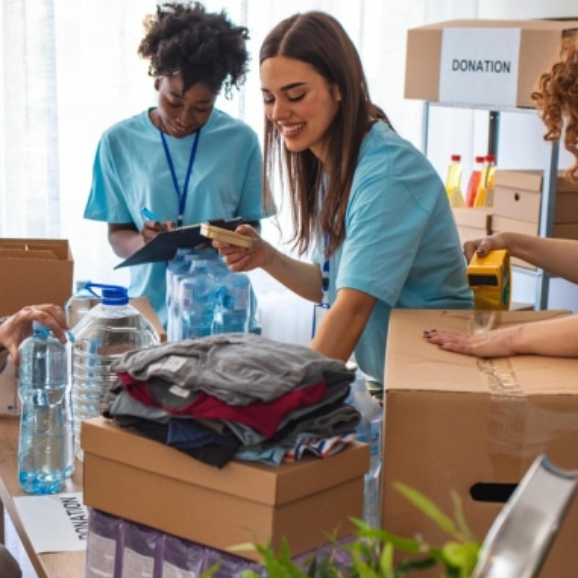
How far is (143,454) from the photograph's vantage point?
56.0 inches

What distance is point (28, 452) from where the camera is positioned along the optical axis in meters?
2.00

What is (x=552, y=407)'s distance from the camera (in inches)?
56.8

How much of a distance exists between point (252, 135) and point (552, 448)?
1.87m

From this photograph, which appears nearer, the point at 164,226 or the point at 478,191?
the point at 164,226

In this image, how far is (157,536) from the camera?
4.68ft

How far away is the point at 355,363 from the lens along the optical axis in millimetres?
2307

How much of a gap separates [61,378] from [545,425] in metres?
1.06

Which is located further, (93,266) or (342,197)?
(93,266)

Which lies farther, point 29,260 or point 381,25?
point 381,25

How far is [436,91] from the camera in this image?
3.80m

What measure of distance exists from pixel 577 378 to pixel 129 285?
1.98 m

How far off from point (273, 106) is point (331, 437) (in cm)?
100

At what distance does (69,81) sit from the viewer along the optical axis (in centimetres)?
370

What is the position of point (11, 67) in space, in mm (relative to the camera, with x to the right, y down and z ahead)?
(-801, -639, 3576)

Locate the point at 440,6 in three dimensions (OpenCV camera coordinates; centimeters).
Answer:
(52, -97, 435)

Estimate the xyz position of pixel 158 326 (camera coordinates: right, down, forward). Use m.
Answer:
(-0.28, 0.08, 2.69)

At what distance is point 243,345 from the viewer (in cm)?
145

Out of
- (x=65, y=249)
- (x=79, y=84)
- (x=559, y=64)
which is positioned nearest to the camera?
(x=559, y=64)

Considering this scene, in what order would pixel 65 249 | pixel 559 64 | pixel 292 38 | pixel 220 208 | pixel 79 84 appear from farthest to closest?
pixel 79 84
pixel 220 208
pixel 65 249
pixel 292 38
pixel 559 64

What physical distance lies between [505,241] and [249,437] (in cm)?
100

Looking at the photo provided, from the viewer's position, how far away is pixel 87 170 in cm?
376

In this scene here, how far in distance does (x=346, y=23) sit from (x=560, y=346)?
107 inches
